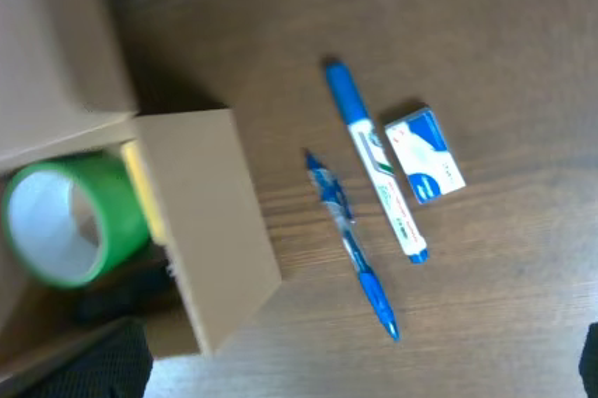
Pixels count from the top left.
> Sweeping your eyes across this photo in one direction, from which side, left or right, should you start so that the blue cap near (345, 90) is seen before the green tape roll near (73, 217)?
Right
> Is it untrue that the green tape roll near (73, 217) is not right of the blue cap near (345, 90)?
No
